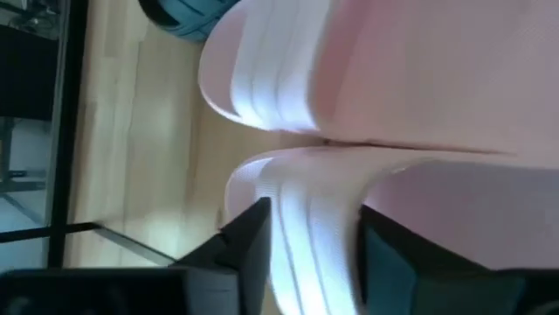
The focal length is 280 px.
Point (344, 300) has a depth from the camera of 0.09 m.
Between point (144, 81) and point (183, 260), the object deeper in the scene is point (144, 81).
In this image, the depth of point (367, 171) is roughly 0.10 m.
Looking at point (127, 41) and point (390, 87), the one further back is point (127, 41).
